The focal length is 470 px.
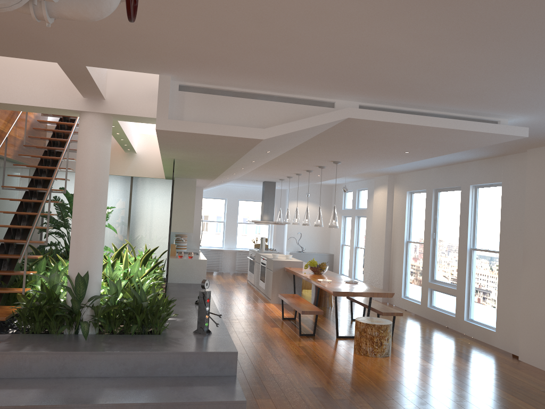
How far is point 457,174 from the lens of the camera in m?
7.82

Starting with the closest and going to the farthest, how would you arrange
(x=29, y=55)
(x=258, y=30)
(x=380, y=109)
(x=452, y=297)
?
(x=258, y=30)
(x=29, y=55)
(x=380, y=109)
(x=452, y=297)

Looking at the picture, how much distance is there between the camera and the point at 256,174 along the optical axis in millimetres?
9889

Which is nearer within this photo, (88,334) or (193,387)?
(193,387)

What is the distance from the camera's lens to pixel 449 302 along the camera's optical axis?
26.0 ft

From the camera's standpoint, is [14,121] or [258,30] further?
[14,121]

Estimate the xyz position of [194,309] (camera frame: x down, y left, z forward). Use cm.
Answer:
(138, 102, 619)

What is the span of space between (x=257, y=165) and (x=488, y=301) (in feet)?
13.5

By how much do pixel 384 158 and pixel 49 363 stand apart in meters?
4.61

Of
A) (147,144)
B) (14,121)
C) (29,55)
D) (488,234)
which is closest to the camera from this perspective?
(29,55)

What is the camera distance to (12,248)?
5.75 m

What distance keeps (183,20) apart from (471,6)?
1531 mm

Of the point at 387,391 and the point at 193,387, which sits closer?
the point at 193,387

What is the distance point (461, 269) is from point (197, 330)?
4625mm

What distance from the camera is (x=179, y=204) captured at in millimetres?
8523

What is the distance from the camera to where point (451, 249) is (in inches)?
314

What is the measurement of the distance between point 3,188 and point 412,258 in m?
7.10

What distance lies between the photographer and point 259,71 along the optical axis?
3527mm

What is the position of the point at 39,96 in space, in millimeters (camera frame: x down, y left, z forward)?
(-1059, 2283, 4617)

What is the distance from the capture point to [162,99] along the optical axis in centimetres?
377

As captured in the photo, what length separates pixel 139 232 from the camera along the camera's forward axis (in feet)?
29.6

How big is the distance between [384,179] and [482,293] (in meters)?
3.72

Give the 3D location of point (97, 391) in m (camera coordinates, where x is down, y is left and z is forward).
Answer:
(1.50, 1.41, 3.78)
